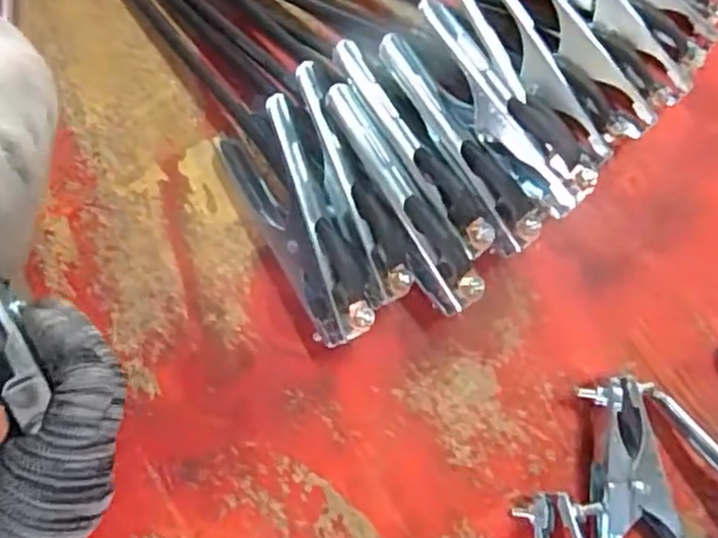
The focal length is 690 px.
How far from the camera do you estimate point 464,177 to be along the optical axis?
1.250ft

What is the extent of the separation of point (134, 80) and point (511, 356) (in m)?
0.28

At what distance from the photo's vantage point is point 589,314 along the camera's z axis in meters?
0.42

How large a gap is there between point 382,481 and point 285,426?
0.199 feet

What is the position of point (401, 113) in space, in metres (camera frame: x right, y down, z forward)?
(0.022, -0.086, 0.379)

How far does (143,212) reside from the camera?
0.40 meters

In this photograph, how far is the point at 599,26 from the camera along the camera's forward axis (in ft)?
1.38

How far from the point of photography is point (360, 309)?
37.3 centimetres

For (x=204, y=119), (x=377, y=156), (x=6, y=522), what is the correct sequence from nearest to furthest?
(x=6, y=522)
(x=377, y=156)
(x=204, y=119)

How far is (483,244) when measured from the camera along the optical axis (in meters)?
0.39

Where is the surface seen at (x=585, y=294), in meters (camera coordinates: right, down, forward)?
(0.131, 0.014, 0.422)

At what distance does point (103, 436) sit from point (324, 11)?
291mm

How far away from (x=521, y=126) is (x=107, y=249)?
245 millimetres

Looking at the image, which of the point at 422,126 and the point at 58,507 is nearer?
the point at 58,507

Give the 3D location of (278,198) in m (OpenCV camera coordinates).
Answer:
(-0.049, -0.043, 0.410)

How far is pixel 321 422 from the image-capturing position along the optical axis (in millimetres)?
396

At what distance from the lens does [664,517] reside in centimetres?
39.0

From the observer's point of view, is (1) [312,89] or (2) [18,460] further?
(1) [312,89]

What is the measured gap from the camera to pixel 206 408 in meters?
0.39

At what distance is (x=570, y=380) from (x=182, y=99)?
284 mm

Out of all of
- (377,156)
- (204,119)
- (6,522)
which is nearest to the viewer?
(6,522)

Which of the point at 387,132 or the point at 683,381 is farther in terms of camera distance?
the point at 683,381
